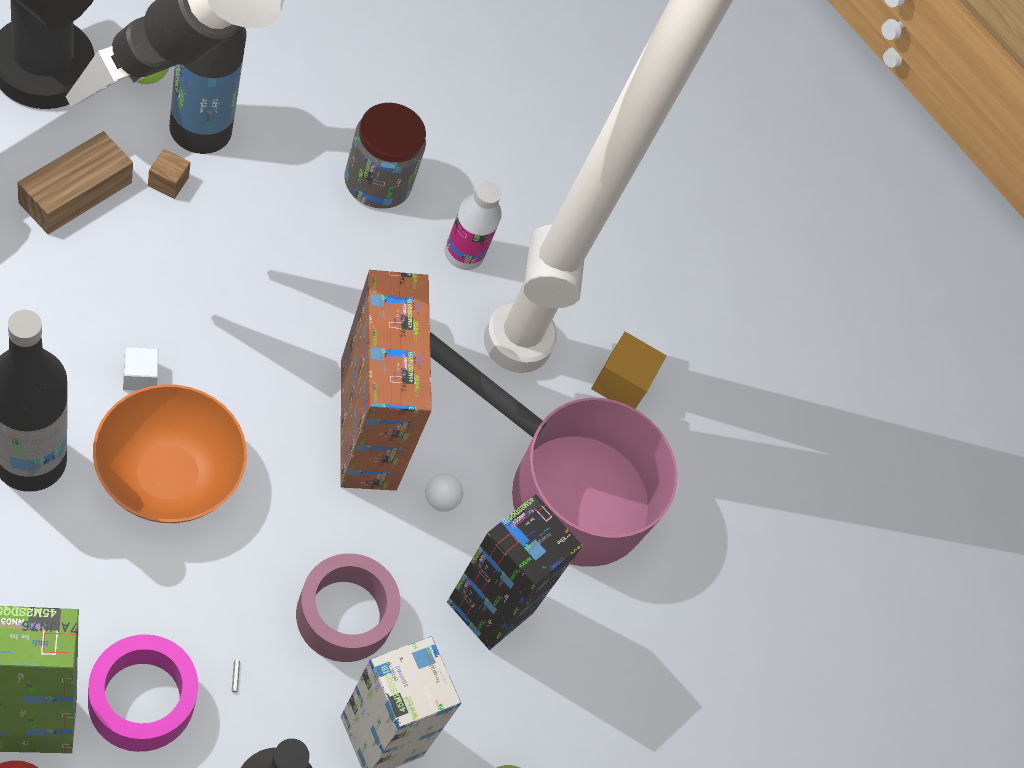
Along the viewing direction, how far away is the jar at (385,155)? Close to 1.93 meters.
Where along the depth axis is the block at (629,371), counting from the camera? 1.94 meters.
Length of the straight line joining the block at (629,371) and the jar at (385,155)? Around 0.38 meters.
